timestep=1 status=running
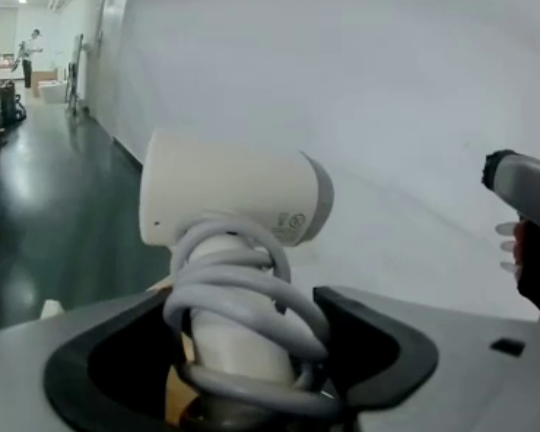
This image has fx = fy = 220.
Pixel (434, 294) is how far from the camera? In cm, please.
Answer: 64.1
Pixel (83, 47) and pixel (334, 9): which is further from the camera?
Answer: pixel (83, 47)
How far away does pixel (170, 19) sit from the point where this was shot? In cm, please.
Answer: 99.2
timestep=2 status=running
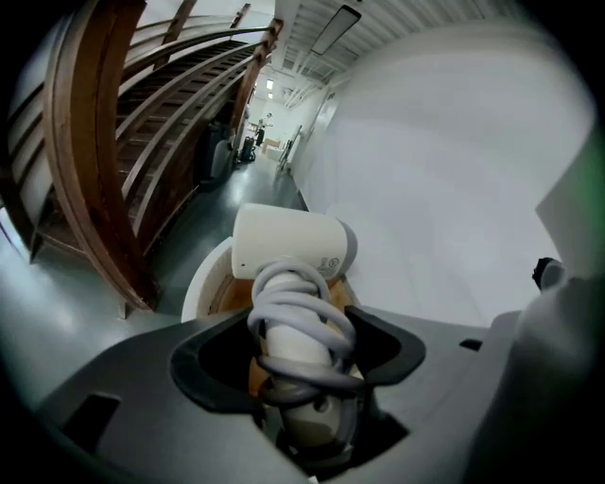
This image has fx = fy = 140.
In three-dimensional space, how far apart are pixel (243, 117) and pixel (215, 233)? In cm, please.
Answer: 189.4
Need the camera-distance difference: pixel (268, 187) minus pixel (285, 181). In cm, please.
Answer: -49.0
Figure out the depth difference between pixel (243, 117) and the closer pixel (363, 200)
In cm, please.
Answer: 62.1
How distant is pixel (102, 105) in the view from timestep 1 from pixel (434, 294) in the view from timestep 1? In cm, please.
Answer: 324.6
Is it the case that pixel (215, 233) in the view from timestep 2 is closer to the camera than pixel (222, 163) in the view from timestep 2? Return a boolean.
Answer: true
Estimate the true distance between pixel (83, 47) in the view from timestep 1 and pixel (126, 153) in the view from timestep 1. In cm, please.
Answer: 228.0
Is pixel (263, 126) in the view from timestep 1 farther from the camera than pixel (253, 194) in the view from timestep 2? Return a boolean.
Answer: false
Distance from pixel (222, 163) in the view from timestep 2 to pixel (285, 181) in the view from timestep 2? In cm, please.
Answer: 146.6
